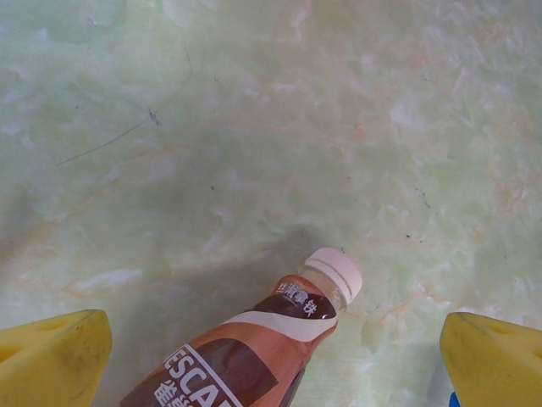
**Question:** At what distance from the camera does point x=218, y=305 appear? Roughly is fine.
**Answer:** 18 centimeters or so.

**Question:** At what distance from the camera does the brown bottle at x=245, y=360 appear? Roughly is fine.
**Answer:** 13 centimeters or so.

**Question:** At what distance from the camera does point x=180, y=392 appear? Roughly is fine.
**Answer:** 12 centimeters or so.

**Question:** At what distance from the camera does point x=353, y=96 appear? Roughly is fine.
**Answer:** 23 centimeters or so.

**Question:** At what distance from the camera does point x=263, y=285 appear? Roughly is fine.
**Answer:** 19 centimeters or so.

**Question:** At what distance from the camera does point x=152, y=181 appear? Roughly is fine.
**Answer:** 18 centimeters or so.

